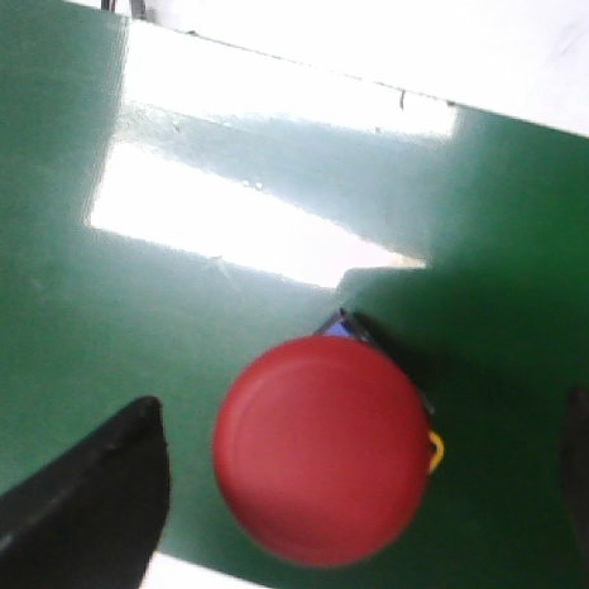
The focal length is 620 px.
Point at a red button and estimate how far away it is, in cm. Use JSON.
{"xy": [321, 443], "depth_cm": 9.5}
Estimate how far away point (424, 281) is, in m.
0.18
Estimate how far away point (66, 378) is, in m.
0.19
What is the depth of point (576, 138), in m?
0.18
